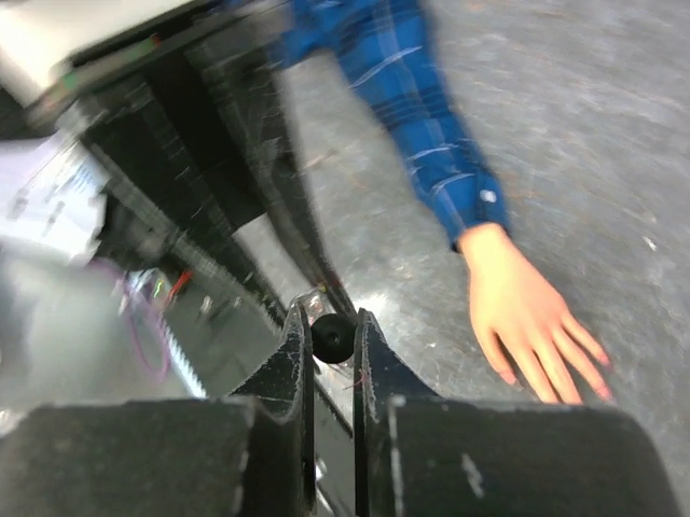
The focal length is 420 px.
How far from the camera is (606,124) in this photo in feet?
1.460

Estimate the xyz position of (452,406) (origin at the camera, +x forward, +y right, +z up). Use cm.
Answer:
(3.4, 0.9, -1.2)

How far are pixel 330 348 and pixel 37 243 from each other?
0.393 metres

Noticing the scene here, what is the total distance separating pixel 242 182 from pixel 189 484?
0.160 metres

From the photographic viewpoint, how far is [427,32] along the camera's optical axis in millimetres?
483

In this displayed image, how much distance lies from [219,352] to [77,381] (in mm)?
224

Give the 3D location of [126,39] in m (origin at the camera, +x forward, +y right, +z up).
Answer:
(0.119, -0.062, 0.063)

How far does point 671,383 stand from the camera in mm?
378

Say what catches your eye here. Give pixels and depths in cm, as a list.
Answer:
- nails (601,361): 39.0 cm

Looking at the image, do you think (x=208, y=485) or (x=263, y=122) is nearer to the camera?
(x=208, y=485)

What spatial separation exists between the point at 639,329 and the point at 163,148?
17.36 inches

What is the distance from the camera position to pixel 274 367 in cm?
9.3

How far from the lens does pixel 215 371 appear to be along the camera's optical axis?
511 millimetres

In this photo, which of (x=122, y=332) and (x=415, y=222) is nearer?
(x=415, y=222)

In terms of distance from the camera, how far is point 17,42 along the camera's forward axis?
4.30 inches

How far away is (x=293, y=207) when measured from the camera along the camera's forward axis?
0.154 meters

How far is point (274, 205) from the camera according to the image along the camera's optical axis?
151 millimetres

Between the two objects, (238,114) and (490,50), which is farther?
(490,50)
